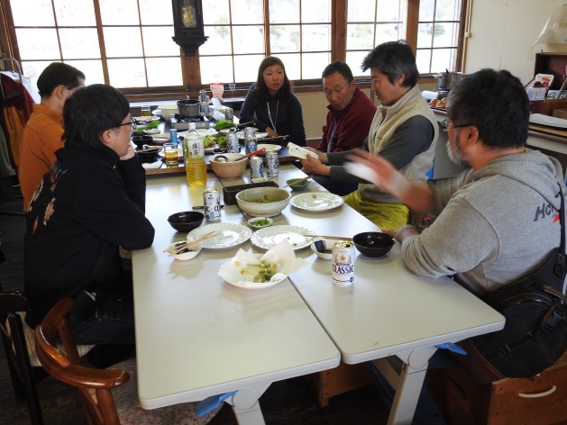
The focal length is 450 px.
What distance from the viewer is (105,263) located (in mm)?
1530

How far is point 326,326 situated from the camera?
1112mm

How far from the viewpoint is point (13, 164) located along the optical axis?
3.98 metres

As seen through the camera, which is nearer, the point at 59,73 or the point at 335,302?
the point at 335,302

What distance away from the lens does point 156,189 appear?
2269mm

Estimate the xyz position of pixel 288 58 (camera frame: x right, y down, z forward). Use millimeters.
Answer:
(66, -1899, 5488)

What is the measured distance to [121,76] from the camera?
508 cm

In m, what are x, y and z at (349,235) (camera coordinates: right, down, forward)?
(0.24, 0.08, 1.63)

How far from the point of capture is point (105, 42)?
4.94 metres

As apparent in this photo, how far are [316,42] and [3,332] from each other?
4.88 m

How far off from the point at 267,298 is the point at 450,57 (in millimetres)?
5751

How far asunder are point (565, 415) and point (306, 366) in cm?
114

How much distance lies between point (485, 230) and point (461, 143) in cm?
30

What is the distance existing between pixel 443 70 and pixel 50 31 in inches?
188

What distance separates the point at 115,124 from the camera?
1.56 metres

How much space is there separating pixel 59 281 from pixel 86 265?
9 cm

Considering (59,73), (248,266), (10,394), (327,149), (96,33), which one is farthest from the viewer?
(96,33)

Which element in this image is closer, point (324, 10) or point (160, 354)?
point (160, 354)

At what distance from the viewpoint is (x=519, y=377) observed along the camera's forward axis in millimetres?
1309

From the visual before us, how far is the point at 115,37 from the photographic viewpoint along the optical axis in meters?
4.95

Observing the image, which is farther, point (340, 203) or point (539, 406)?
point (340, 203)

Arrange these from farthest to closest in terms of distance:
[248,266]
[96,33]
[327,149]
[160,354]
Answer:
1. [96,33]
2. [327,149]
3. [248,266]
4. [160,354]

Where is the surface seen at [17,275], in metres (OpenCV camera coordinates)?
(-1.69, 0.40, 2.83)
